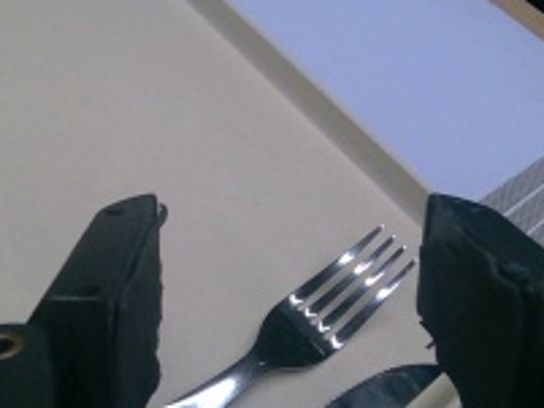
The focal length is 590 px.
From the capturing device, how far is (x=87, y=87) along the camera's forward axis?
0.240 metres

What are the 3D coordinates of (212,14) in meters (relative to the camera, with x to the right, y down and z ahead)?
(-0.030, -0.095, 0.295)

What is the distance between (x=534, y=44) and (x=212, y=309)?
32.6 centimetres

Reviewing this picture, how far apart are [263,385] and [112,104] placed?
0.423ft

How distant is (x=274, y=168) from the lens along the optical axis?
9.58 inches

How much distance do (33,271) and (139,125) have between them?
7.9 centimetres

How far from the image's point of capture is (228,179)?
0.231 metres

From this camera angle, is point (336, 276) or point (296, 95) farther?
point (296, 95)

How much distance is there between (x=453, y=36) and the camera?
14.85 inches

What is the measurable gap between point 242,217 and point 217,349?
5.6cm

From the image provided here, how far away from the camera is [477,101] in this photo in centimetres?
33.6

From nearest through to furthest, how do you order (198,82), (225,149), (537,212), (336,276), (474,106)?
(336,276), (225,149), (198,82), (537,212), (474,106)

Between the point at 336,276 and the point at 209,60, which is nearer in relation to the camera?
the point at 336,276

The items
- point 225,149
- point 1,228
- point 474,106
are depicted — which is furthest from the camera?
point 474,106

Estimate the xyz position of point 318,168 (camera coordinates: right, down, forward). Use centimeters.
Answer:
(1.9, -1.5, 25.1)

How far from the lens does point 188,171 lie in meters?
0.227

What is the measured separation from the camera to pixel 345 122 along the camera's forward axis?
262 millimetres

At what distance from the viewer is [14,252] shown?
0.182 metres

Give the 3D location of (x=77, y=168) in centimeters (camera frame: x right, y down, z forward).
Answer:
(-7.1, -1.3, 21.2)

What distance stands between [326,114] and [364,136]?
0.81 inches

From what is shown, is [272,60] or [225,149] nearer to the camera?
[225,149]

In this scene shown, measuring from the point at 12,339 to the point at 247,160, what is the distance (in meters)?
0.183

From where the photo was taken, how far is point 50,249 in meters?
0.187
